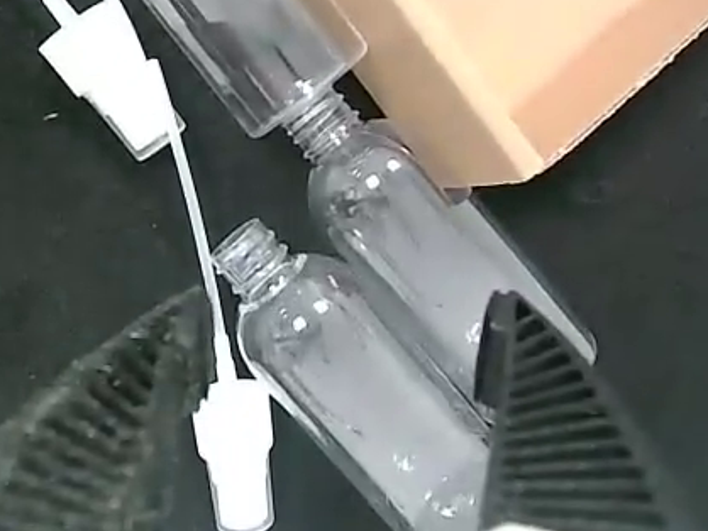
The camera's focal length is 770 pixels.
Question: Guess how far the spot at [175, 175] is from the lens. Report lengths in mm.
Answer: 226 mm

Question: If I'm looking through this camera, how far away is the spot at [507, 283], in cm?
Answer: 23.3 cm

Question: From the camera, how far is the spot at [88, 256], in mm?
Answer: 219 mm

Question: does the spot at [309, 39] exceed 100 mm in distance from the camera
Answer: yes

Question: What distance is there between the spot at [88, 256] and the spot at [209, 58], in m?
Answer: 0.068 m

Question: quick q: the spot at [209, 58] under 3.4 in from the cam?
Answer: no

